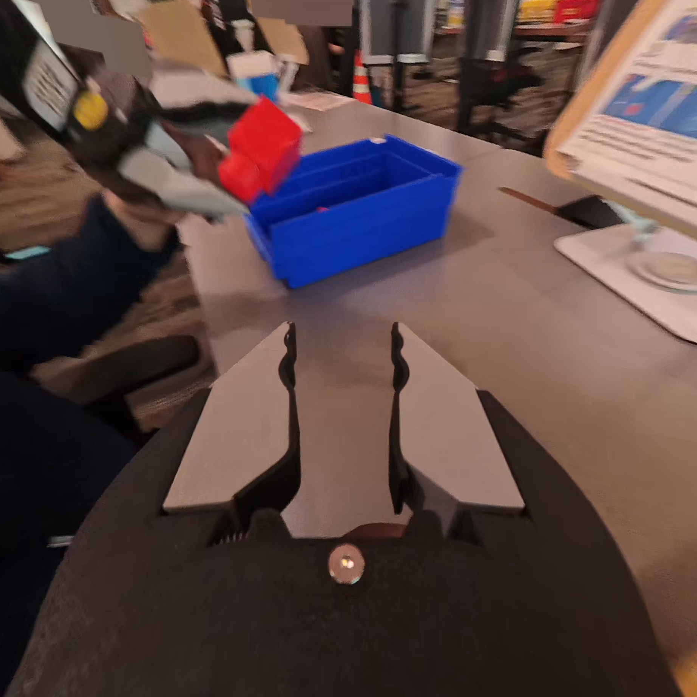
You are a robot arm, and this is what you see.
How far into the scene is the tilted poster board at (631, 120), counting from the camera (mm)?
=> 322 millimetres
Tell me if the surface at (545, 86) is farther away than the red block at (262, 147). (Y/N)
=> Y
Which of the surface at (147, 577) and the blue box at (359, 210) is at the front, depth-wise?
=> The surface at (147, 577)
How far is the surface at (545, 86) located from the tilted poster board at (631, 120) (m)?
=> 5.130 metres
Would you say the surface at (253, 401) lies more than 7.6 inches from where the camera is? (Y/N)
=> N
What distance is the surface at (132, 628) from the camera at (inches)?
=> 1.6 inches
